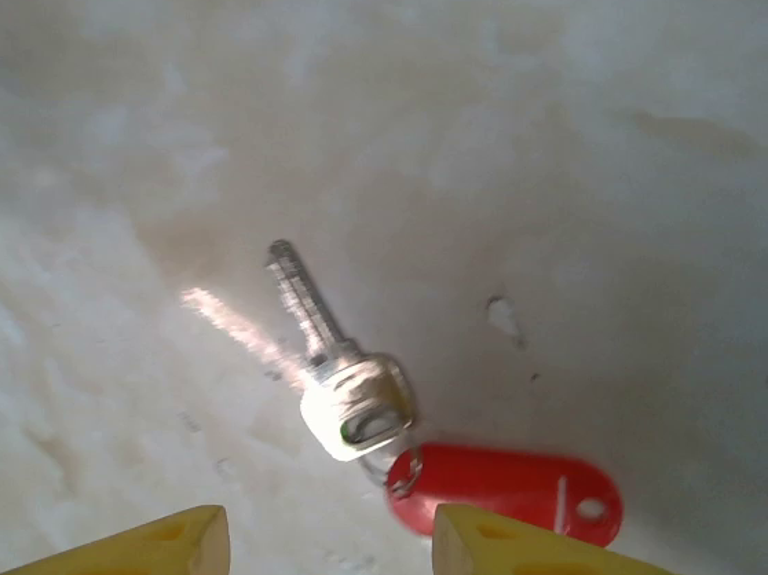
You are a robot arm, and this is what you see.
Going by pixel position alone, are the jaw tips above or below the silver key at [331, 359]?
below
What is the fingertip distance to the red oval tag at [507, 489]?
43 mm
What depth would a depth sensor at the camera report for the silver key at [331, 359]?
128 mm
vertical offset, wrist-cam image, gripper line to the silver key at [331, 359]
9 mm up
